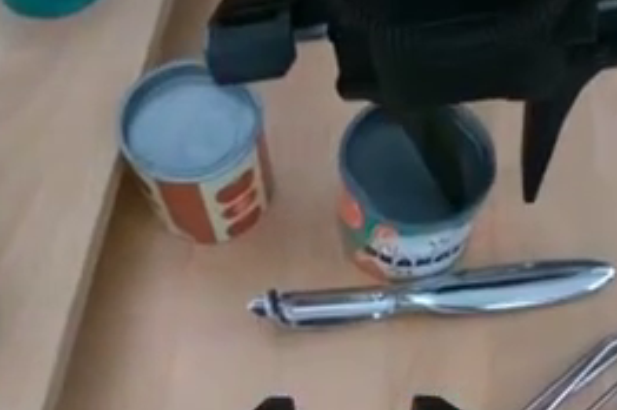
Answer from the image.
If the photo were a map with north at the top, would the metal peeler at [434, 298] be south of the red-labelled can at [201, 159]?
yes
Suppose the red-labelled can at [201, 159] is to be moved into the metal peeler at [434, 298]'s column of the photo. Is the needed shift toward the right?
yes
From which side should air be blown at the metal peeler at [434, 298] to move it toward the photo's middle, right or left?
right
